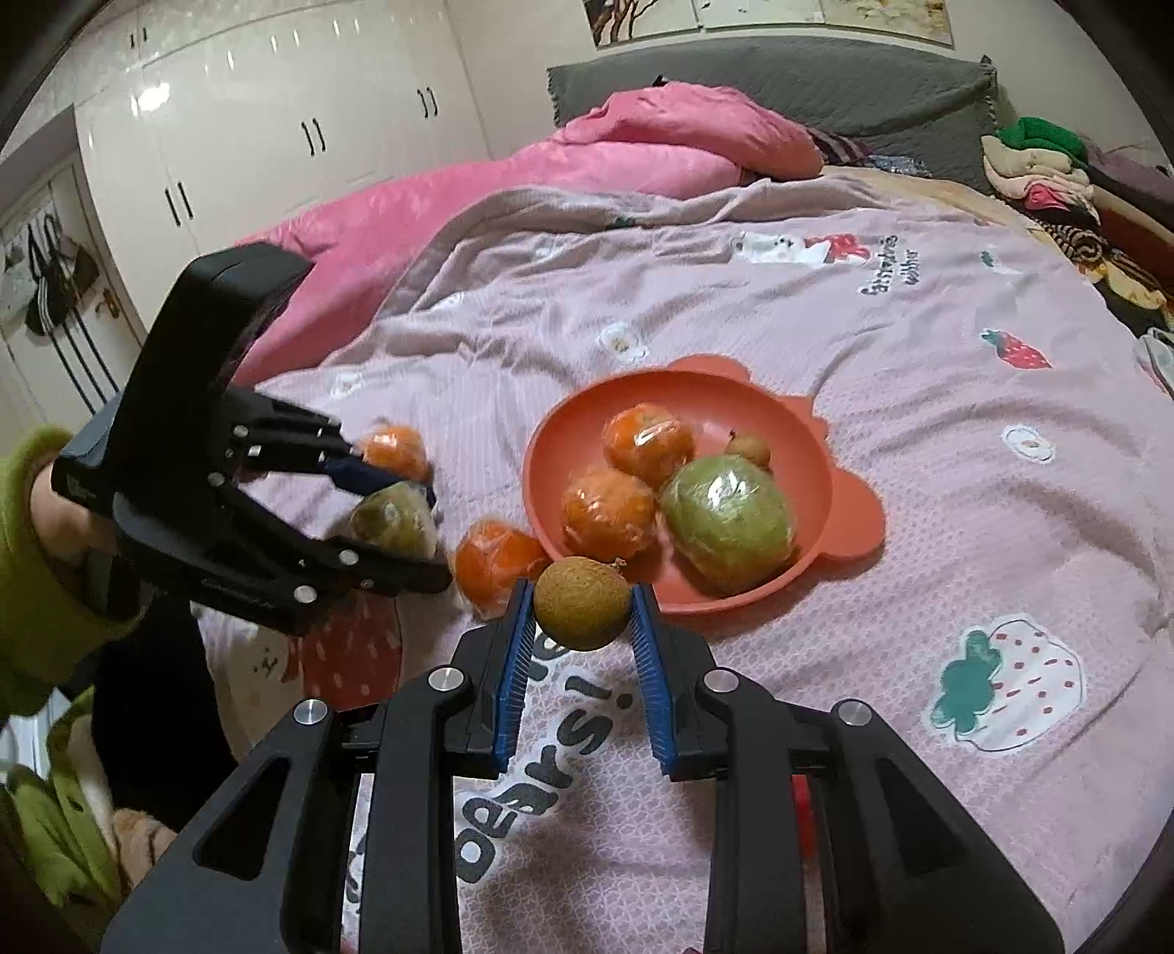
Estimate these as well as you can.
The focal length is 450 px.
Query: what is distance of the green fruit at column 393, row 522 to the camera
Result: About 17.9 centimeters.
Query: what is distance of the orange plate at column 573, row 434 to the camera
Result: About 23.6 centimeters.
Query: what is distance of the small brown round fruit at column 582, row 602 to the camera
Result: About 10.7 centimeters.
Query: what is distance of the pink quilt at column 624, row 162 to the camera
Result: About 54.9 centimeters.
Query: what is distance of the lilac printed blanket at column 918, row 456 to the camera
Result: About 17.3 centimeters.
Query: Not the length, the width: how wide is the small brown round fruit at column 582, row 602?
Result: About 2.5 centimeters.
